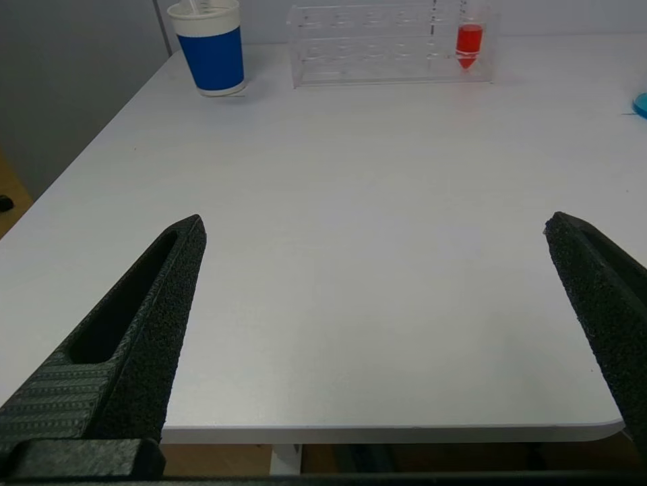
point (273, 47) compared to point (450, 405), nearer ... point (450, 405)
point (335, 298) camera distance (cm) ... 28
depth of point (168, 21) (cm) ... 72
